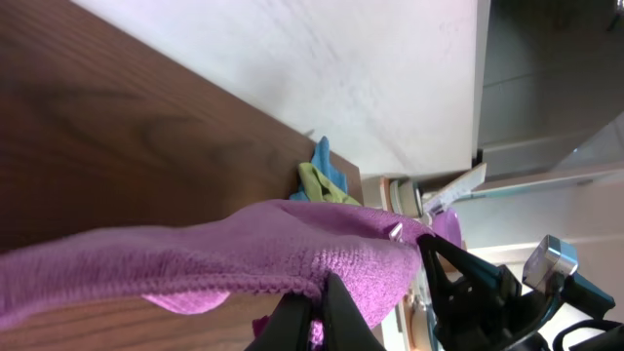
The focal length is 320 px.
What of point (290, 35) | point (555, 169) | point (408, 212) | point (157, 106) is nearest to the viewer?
point (157, 106)

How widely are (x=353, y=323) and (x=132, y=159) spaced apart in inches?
12.32

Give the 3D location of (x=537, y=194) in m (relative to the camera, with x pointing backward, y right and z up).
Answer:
(-2.705, 1.924, -0.159)

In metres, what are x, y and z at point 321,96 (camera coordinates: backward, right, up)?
(-0.599, 0.013, 0.151)

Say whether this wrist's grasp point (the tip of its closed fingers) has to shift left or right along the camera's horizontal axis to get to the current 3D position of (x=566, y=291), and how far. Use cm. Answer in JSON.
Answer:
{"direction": "right", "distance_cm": 20.8}

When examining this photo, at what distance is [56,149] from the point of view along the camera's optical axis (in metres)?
0.250

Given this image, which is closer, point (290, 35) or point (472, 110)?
point (290, 35)

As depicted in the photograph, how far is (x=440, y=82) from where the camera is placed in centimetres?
60.9

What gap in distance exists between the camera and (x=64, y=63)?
0.882 ft

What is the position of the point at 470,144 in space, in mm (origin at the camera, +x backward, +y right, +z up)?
(-1078, 533, 107)

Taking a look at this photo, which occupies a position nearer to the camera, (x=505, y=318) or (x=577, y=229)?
(x=505, y=318)

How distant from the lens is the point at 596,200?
2557mm

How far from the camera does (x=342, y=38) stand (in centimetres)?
44.8

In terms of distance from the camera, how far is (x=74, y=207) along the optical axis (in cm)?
25.5

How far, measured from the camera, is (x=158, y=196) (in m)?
0.330

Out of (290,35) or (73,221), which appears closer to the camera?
(73,221)

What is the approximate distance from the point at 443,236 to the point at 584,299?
4.965 feet

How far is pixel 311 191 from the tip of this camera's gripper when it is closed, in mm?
515

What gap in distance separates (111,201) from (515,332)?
37.7cm

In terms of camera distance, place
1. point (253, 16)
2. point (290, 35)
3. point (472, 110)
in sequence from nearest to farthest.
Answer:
point (253, 16) → point (290, 35) → point (472, 110)

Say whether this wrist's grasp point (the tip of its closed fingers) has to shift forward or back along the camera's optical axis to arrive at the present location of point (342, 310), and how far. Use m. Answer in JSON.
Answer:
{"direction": "back", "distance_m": 0.027}

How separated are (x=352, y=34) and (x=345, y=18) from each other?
3.6 centimetres

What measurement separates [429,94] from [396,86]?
0.318 feet

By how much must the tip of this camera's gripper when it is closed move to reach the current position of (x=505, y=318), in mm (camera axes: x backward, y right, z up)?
(-181, 169, -92)

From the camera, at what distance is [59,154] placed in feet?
0.829

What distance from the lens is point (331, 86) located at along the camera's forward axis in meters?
0.570
